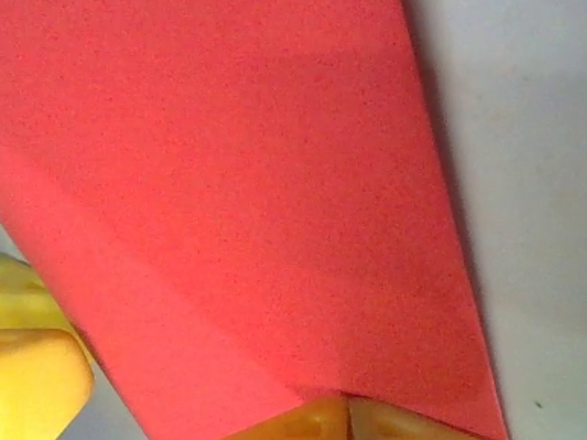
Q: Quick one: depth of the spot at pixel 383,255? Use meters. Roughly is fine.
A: 0.07 meters
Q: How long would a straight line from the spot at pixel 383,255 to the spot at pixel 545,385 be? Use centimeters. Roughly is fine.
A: 2 centimeters
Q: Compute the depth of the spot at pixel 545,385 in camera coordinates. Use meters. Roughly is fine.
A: 0.07 meters
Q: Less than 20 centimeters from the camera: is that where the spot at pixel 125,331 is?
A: yes
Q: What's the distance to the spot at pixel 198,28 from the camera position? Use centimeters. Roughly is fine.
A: 7 centimeters
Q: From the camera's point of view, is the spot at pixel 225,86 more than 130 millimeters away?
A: no
